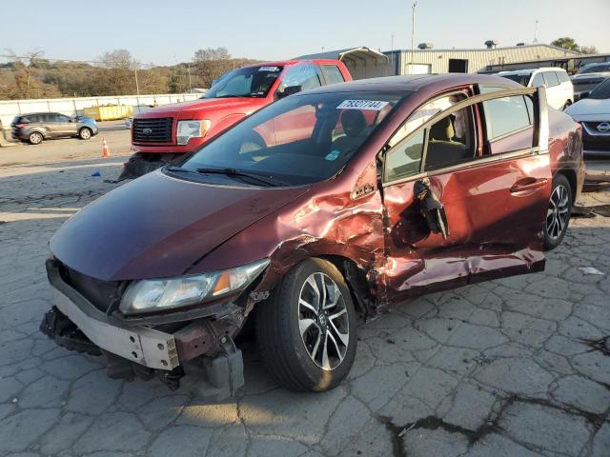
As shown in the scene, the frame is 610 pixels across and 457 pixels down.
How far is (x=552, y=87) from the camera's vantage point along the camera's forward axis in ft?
44.5

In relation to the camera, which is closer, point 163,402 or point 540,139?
point 163,402

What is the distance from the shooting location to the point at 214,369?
2.11 metres

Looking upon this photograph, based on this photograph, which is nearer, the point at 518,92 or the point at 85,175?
the point at 518,92

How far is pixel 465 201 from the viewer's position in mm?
3115

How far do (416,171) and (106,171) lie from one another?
9759 mm

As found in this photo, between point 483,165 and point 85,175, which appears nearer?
point 483,165

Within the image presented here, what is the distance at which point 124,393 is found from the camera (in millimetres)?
2680

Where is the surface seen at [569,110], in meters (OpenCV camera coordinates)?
(4.68, -2.08, 8.28)

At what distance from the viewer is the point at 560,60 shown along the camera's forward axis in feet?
64.8

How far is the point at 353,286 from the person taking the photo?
2.69 metres

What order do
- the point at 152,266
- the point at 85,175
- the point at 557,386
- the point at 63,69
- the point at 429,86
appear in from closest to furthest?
the point at 152,266
the point at 557,386
the point at 429,86
the point at 85,175
the point at 63,69

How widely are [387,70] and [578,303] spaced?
66.6 feet

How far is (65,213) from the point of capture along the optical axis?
6.90 m

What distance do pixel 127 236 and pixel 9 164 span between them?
14633 mm

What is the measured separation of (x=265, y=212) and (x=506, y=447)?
1574 mm

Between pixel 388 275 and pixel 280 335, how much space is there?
0.80 m

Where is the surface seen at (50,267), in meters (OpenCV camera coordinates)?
(-1.46, 0.22, 2.69)

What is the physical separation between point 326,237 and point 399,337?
108 centimetres

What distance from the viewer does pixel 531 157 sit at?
3518mm

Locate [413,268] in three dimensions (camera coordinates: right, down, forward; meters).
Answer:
(0.67, 0.25, 2.88)

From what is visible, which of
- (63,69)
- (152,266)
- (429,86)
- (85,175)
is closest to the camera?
(152,266)

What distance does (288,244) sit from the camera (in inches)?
91.0
